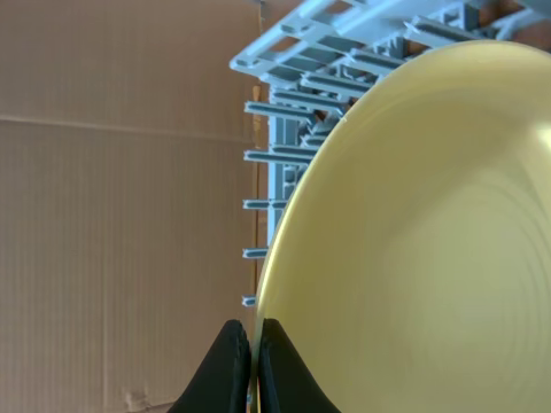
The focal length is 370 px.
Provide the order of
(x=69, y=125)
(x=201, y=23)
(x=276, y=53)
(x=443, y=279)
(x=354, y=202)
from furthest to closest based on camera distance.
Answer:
(x=201, y=23) → (x=69, y=125) → (x=276, y=53) → (x=443, y=279) → (x=354, y=202)

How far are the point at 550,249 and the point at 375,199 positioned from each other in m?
0.088

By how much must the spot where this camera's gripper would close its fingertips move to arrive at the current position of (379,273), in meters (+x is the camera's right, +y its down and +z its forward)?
(0.045, -0.011, 0.039)

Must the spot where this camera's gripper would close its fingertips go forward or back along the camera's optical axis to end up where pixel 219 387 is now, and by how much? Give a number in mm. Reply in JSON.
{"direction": "back", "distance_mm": 33}

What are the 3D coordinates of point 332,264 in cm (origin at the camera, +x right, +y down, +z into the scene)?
(1.8, 1.9, 12.3)

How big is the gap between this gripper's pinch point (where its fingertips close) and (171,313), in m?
0.451

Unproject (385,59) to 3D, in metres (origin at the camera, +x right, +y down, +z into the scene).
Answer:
(0.078, -0.106, 0.273)

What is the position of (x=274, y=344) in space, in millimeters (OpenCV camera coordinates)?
(0, 29, 78)

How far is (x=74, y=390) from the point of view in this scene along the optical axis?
17.50 inches

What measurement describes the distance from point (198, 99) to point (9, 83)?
0.228 meters

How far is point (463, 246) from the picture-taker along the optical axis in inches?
5.79

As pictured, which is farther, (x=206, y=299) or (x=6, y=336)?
(x=206, y=299)

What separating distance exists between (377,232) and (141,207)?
41.1cm

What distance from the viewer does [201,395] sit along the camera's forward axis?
0.060 metres

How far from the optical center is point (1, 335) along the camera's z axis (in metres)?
0.402

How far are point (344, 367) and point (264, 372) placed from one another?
0.221 feet

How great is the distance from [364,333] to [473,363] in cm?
5.2

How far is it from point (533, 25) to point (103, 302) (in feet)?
1.635

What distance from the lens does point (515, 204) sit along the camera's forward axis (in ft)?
0.511

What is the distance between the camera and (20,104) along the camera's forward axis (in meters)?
0.405

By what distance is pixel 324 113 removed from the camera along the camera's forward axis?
40.3cm

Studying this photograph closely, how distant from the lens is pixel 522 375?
0.516 feet

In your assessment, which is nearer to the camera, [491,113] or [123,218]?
[491,113]

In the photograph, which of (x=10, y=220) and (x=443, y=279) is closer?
(x=443, y=279)

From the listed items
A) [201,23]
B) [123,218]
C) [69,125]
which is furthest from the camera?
[201,23]

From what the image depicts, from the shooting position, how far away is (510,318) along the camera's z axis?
0.509 ft

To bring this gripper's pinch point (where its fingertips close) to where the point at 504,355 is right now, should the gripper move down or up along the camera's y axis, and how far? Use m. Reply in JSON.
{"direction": "down", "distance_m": 0.025}
